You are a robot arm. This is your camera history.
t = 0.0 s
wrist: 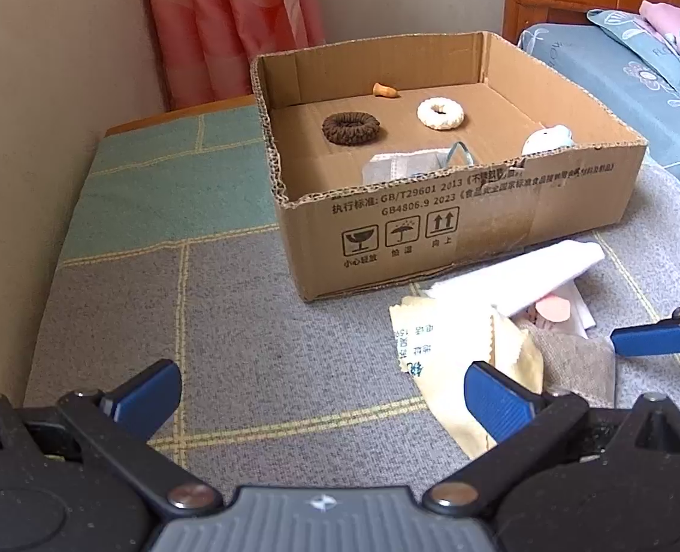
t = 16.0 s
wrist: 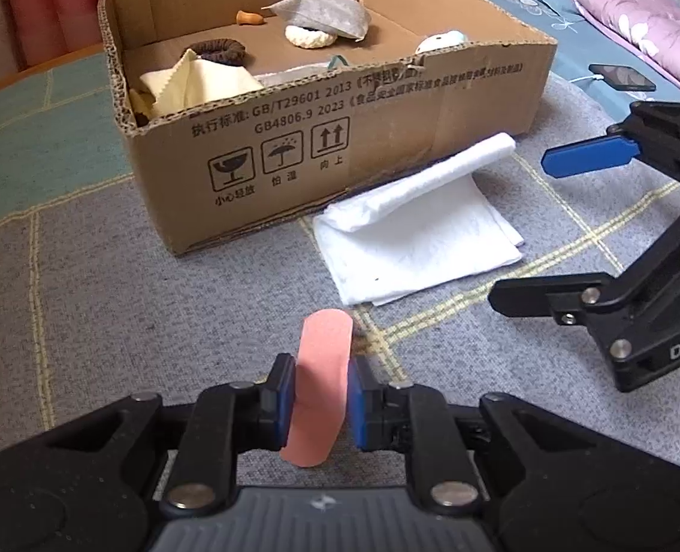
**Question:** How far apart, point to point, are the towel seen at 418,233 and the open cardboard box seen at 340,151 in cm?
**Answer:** 6

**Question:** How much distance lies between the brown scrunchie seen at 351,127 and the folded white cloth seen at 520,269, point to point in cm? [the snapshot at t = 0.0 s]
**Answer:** 19

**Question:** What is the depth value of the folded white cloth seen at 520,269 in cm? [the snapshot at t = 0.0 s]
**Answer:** 23

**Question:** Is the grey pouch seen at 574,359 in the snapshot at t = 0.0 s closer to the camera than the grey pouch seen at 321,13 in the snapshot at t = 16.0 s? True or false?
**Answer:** true

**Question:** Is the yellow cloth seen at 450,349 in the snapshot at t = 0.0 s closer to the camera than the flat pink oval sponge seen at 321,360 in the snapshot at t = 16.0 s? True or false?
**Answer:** false

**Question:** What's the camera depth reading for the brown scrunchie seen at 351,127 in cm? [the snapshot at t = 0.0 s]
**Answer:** 35

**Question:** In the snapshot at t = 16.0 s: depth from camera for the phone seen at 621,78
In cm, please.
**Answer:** 64

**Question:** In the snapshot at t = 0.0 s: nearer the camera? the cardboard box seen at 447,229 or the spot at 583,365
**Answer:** spot at 583,365

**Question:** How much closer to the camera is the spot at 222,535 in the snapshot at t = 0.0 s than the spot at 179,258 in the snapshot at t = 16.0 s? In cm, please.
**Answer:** 16

